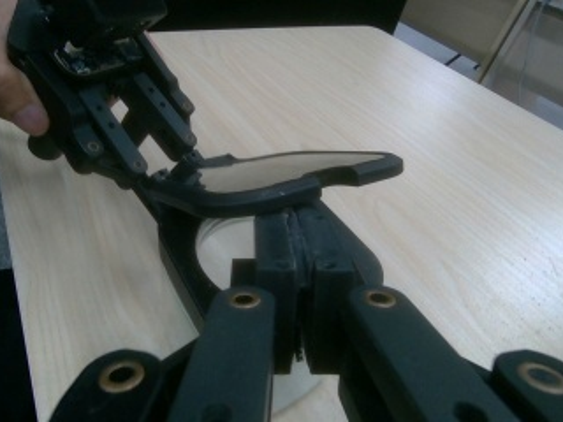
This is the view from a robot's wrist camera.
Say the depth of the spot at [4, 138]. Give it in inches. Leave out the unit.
11.1
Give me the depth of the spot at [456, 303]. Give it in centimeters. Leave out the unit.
25.6
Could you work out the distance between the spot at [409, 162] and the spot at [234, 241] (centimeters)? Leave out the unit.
20.3
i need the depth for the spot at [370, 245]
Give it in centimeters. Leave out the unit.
27.9
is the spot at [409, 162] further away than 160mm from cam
yes
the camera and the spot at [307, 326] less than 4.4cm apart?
no
